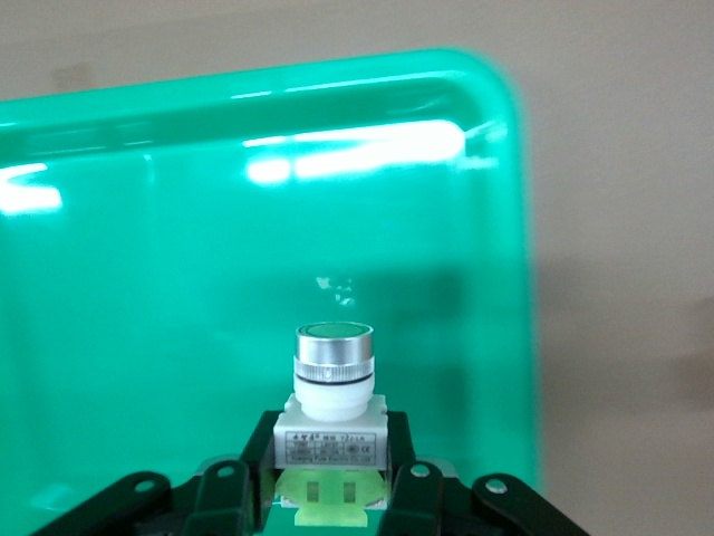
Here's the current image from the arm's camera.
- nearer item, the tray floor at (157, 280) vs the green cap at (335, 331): green cap
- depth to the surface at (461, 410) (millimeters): 244
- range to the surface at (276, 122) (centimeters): 22
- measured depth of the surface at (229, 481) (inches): 4
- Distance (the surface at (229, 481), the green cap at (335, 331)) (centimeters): 6
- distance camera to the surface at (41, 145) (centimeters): 23
